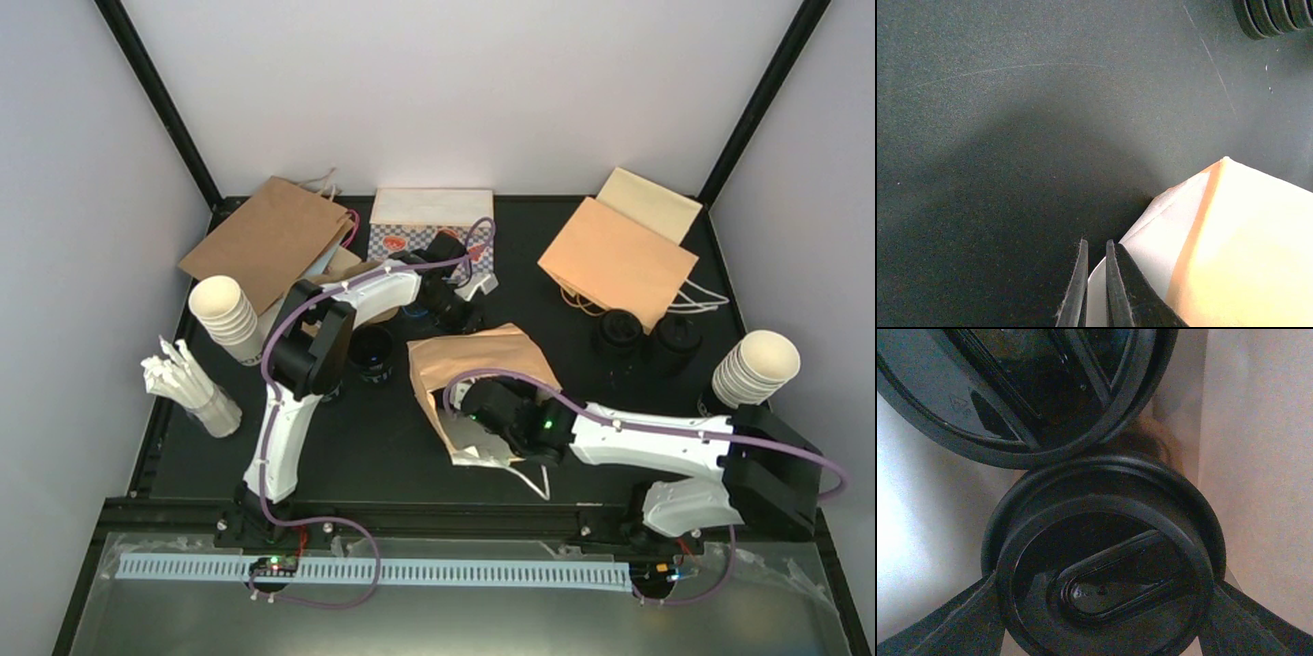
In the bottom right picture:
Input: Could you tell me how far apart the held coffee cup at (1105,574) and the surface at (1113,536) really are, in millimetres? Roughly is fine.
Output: The estimated distance from the surface at (1113,536) to the held coffee cup at (1105,574) is 13 mm.
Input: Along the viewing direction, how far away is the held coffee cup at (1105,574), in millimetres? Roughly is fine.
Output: Along the camera's viewing axis, the held coffee cup at (1105,574) is 83 mm out.
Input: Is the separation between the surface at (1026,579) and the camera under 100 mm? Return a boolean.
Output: True
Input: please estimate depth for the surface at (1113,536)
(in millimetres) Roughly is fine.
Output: The surface at (1113,536) lies at roughly 79 mm from the camera.
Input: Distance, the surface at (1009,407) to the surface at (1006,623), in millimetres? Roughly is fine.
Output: Going straight from the surface at (1009,407) to the surface at (1006,623) covers 62 mm.
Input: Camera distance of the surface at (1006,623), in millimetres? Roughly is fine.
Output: The surface at (1006,623) has a depth from the camera of 74 mm.
